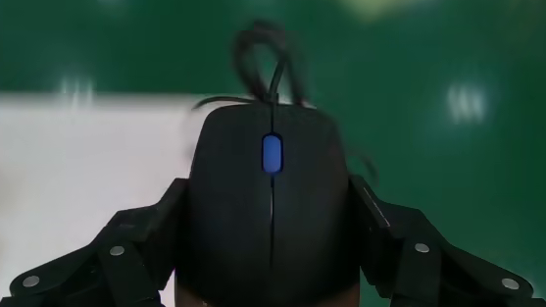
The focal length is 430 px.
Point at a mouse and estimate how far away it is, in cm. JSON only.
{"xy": [266, 265], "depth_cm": 12.3}
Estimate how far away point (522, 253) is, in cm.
33.8
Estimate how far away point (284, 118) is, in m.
0.143
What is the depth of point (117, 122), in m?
0.390
